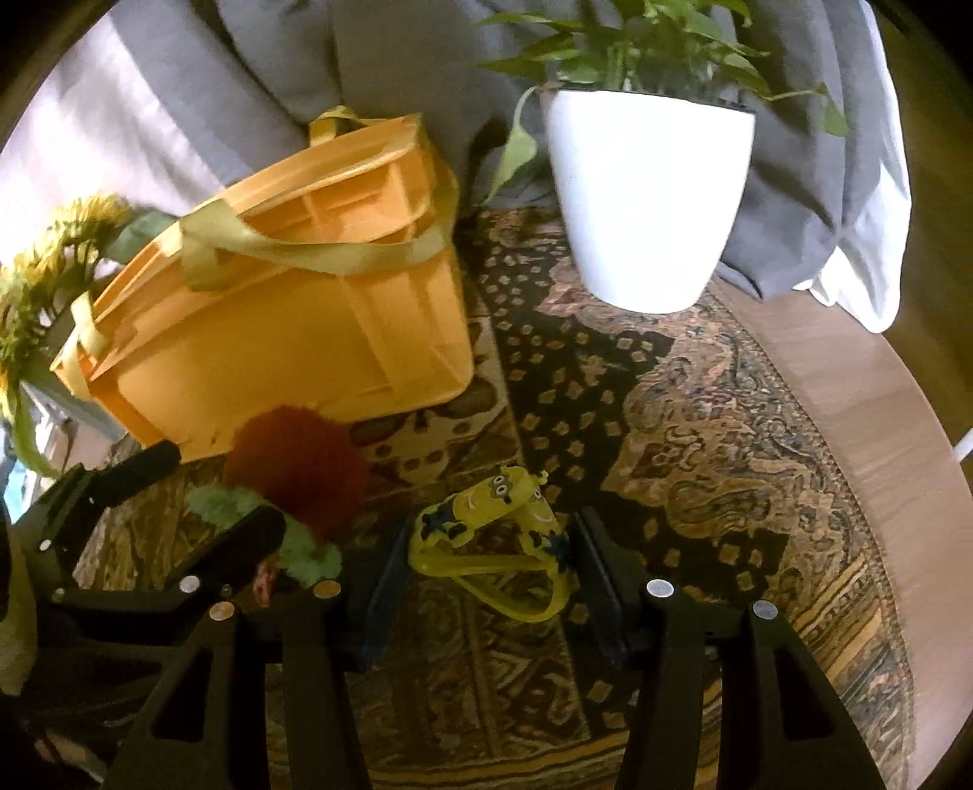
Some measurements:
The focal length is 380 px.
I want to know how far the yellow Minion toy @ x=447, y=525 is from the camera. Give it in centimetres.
Approximately 10.1 centimetres.
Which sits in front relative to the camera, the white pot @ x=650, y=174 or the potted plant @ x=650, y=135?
Looks like the potted plant.
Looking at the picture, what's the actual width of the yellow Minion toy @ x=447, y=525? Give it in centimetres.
About 4.6 centimetres, judging by the image.
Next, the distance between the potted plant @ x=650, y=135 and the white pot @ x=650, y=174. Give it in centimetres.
About 2.4 centimetres, straight-line.
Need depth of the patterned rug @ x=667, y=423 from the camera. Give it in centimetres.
The camera is 18.9 centimetres from the patterned rug @ x=667, y=423.
